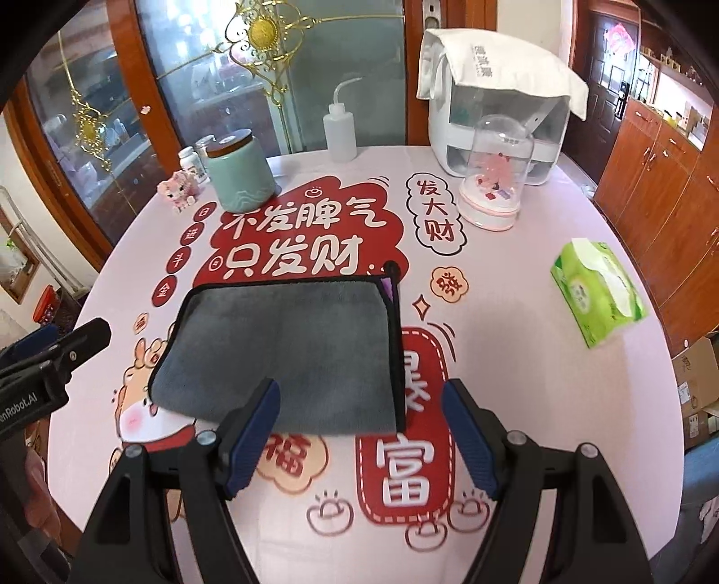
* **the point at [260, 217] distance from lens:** 44.2 cm
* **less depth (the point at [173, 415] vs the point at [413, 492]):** the point at [413, 492]
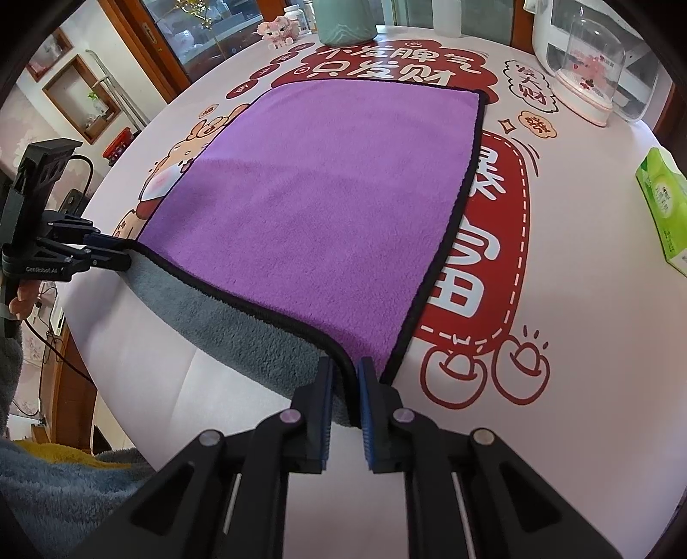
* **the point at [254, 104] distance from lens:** 26.8 cm
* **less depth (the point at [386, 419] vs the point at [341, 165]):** the point at [386, 419]
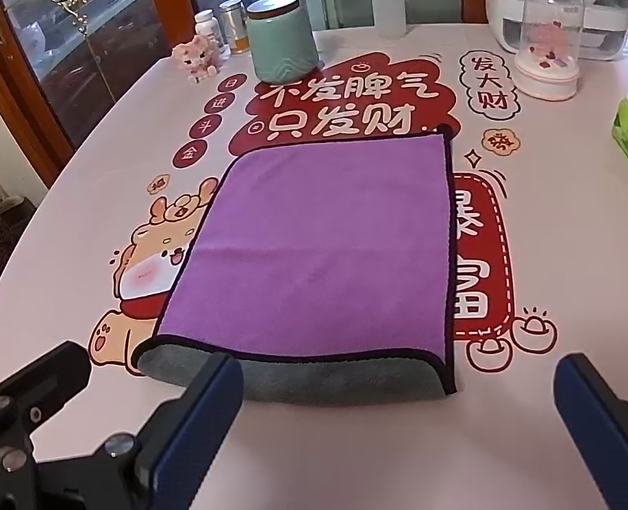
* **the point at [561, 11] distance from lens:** 42.3 cm
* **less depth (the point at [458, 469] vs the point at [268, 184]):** the point at [458, 469]
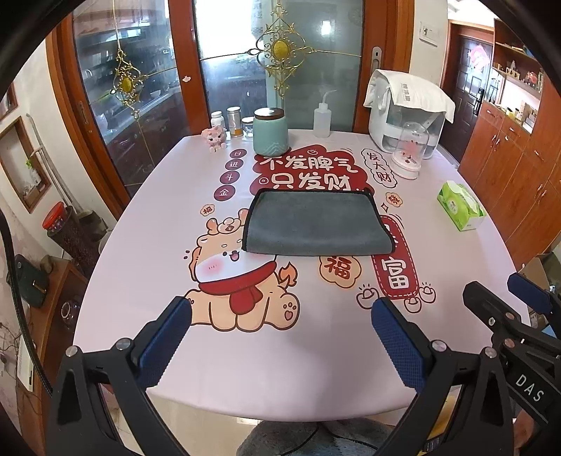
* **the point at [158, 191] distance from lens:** 55.6 cm
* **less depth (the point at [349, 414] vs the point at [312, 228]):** the point at [349, 414]
